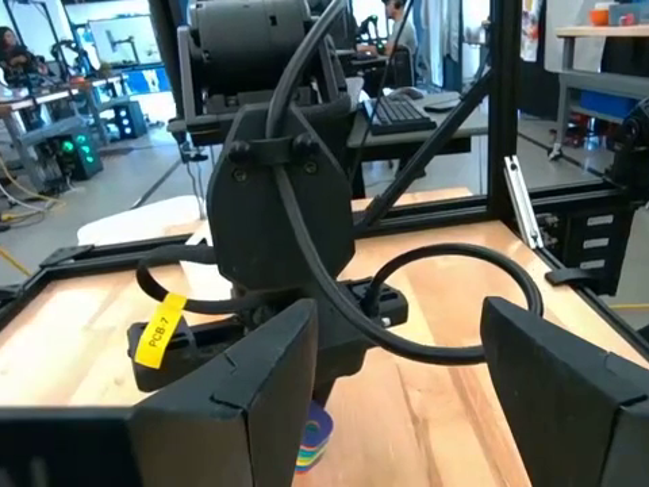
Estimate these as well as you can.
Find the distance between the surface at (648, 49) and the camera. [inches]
97.6
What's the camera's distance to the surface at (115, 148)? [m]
5.505
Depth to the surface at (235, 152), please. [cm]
16.5
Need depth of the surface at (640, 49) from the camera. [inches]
100.1
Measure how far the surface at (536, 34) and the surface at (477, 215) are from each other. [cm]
354.9
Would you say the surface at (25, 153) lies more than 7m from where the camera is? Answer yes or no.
No.
